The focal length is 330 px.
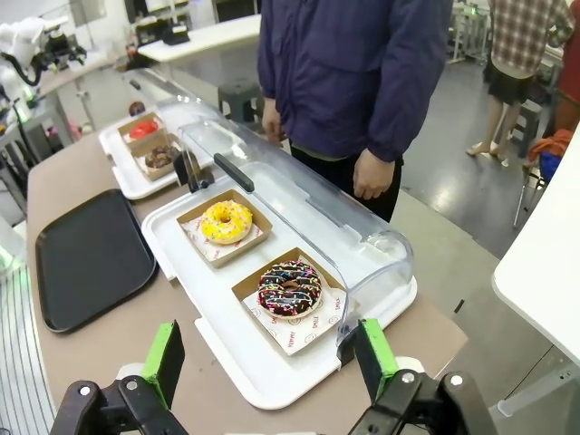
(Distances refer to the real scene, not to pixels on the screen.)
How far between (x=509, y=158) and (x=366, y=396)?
7.950 ft

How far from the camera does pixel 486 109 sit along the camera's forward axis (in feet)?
8.609

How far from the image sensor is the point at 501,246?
151.9 centimetres

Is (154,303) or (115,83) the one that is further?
(115,83)

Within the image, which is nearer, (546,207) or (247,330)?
(247,330)

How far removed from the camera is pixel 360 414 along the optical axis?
0.366 m

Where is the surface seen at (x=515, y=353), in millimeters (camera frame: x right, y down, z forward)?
(957, 553, 1088)

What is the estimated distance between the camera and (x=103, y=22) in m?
3.232

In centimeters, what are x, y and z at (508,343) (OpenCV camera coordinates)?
(94.2, 51.3, 113.1)

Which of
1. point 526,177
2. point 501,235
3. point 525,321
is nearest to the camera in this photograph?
point 525,321

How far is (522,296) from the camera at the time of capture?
17.83 inches

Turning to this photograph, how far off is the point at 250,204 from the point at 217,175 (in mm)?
134

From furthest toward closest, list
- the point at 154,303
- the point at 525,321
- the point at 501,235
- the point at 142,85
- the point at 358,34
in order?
the point at 501,235 > the point at 525,321 > the point at 142,85 > the point at 358,34 > the point at 154,303

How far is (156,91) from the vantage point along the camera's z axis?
720 millimetres

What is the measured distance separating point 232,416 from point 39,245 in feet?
2.014

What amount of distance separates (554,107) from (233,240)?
6.617 ft

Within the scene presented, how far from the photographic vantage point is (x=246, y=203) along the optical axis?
617mm

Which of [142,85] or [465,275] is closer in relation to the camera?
[142,85]

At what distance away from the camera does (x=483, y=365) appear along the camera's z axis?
42.79 inches

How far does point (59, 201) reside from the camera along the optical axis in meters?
0.739

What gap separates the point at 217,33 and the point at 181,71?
2.290 metres

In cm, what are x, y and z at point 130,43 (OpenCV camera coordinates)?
(-208.3, -235.2, 348.0)

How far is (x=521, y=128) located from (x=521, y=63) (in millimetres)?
725
